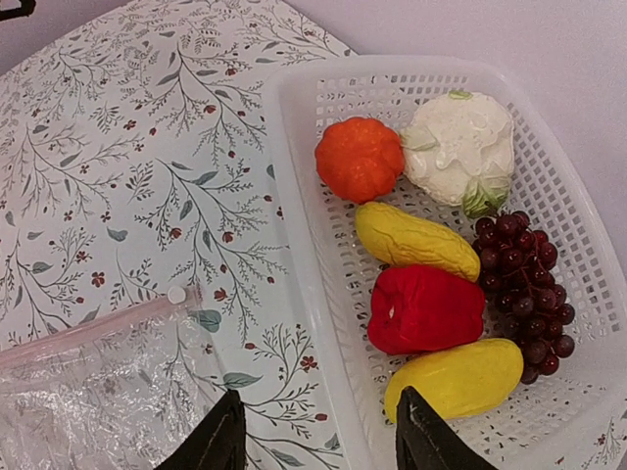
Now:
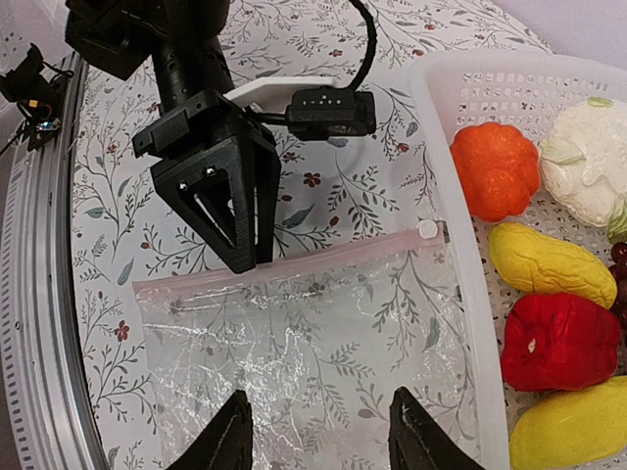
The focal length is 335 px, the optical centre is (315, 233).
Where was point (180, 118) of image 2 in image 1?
out of view
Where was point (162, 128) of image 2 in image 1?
moved
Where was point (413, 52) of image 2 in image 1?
[205, 109]
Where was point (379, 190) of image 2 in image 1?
[151, 284]
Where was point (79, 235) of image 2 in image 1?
out of view
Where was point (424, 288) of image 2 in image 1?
[195, 379]
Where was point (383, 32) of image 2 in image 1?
[180, 89]
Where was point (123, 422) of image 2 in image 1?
out of view
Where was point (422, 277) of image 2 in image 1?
[192, 369]
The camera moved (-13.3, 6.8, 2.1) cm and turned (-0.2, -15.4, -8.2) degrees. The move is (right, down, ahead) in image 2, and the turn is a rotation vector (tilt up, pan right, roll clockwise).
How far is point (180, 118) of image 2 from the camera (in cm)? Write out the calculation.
Same point in image 1: out of view, so can't triangulate
Estimated depth ≈ 17.1 cm
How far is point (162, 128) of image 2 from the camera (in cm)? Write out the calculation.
Same point in image 1: it moved, so can't triangulate
Estimated depth ≈ 17.4 cm
